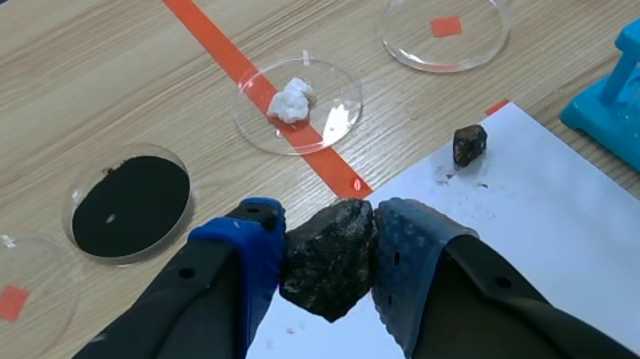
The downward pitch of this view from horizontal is 56 deg.
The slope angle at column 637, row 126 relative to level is 4 deg.
